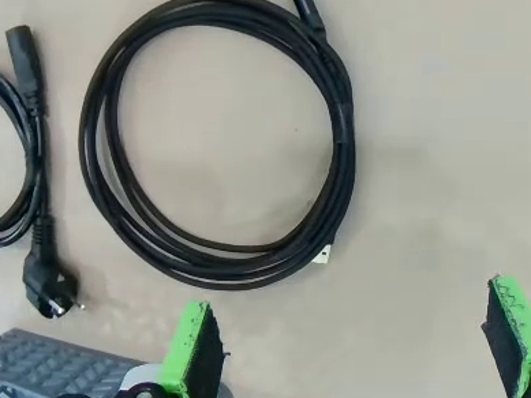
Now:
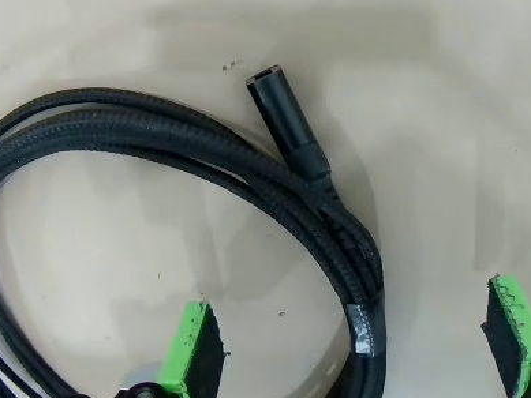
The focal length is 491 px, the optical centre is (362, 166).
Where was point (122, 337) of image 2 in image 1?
[192, 153]
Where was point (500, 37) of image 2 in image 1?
out of view
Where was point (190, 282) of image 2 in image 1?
[242, 111]
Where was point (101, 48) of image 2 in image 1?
out of view
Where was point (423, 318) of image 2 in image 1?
[378, 143]
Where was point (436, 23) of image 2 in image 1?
out of view
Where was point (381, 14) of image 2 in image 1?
out of view
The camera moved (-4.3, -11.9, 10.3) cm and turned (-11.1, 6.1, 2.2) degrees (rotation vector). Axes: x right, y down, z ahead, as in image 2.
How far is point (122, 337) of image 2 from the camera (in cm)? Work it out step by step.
Match in image 1: (192, 153)
Lens distortion: too large to triangulate
Estimated depth ≈ 15.9 cm
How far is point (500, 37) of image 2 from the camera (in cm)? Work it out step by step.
Match in image 1: out of view, so can't triangulate
Estimated depth ≈ 13.7 cm
